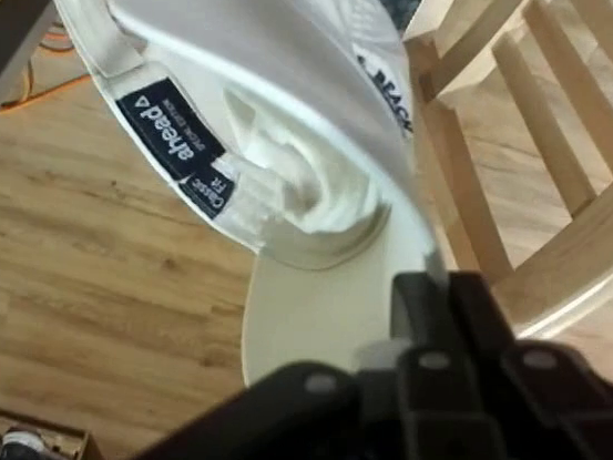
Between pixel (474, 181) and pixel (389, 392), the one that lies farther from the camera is pixel (474, 181).
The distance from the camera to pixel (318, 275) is 20 centimetres.
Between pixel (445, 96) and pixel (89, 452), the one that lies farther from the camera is pixel (89, 452).
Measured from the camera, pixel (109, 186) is 166 centimetres away.
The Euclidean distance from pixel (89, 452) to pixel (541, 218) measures 135 centimetres.
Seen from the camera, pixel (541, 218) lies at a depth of 166 centimetres.
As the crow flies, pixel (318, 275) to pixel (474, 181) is 60 centimetres.
